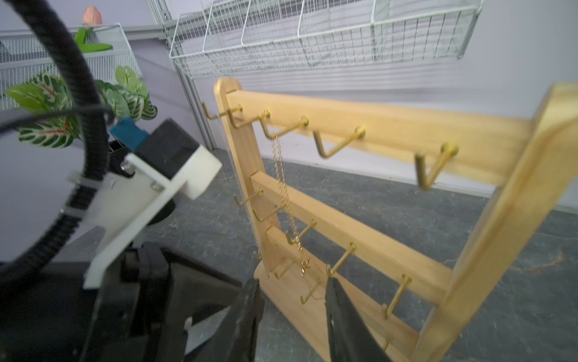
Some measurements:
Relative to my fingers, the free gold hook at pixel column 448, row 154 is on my right.
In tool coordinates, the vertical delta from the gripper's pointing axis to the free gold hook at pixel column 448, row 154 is 2 inches up.
